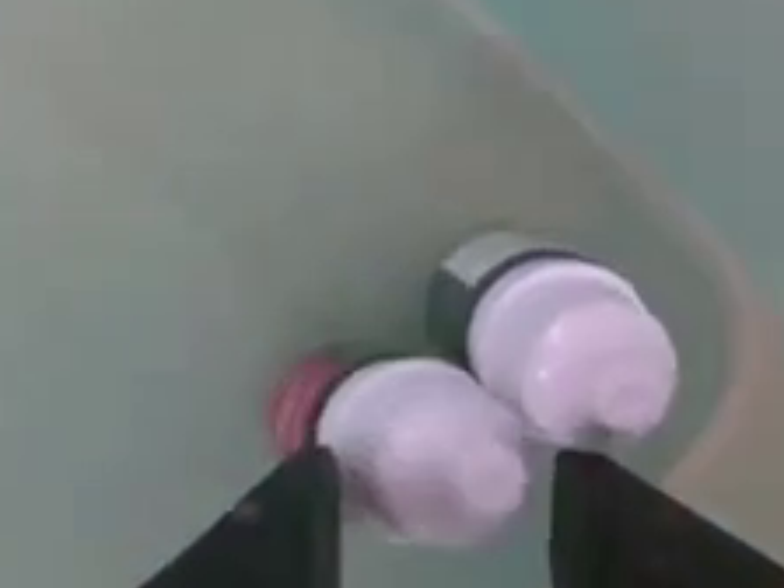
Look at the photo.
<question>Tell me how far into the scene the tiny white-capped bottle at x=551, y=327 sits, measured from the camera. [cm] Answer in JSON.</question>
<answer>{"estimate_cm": 11.0}</answer>
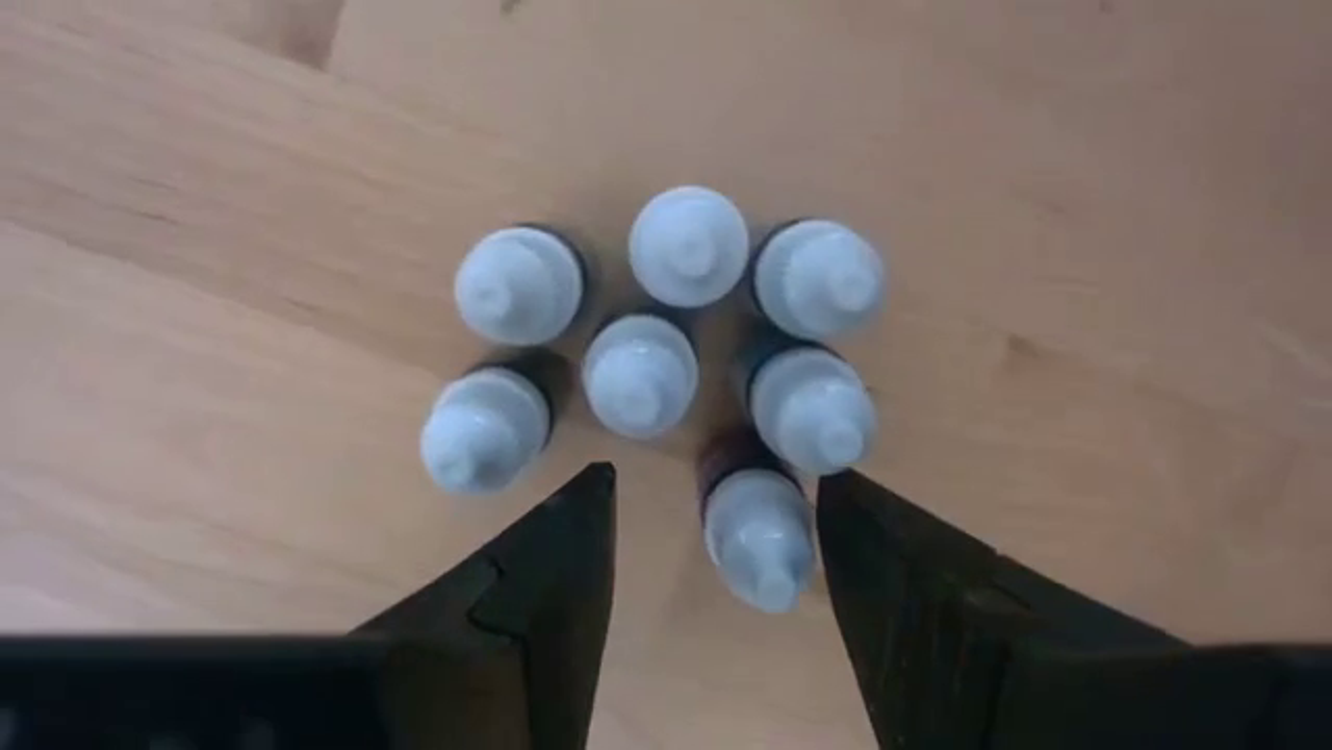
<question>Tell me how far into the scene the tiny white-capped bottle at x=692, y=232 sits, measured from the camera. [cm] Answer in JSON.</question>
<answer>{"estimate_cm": 9.0}</answer>
